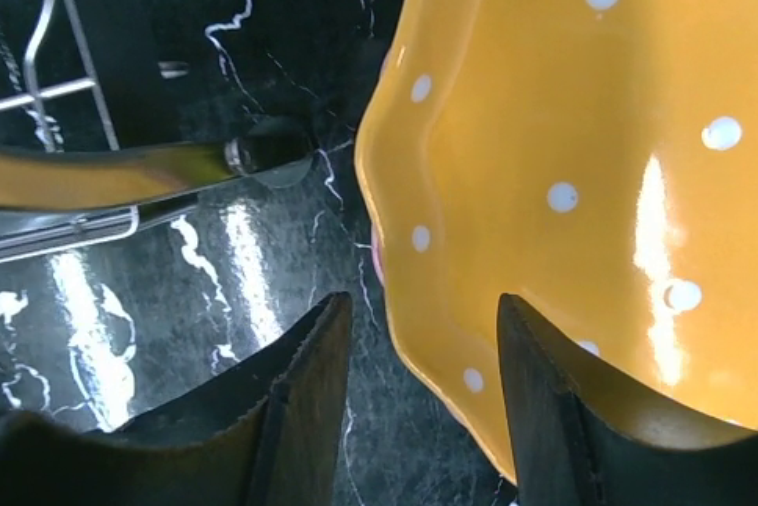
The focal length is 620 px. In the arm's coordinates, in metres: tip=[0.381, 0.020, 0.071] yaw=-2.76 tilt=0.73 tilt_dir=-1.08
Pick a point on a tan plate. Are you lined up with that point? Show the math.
Tan plate: at (644, 121)
Where the gripper would land if lowered straight down: (427, 295)
Offset right in the image ≈ 0.054 m
Offset up in the image ≈ 0.045 m
Image right, in the arm's axes = (cos(yaw), sin(yaw)) = (cos(-2.76), sin(-2.76)) = (-0.928, -0.372)
Image up, in the arm's axes = (-sin(yaw), cos(yaw)) = (0.372, -0.928)
Move = offset right · image right + offset up · image up = 0.054 · (-0.928, -0.372) + 0.045 · (0.372, -0.928) = (-0.033, -0.062) m
Target = tip + move = (0.381, 0.020) + (-0.033, -0.062) = (0.348, -0.042) m
Distance to move = √((-0.033)² + (-0.062)²) = 0.070 m
Lined up (within 0.02 m)? 0.070 ≥ 0.02, so no
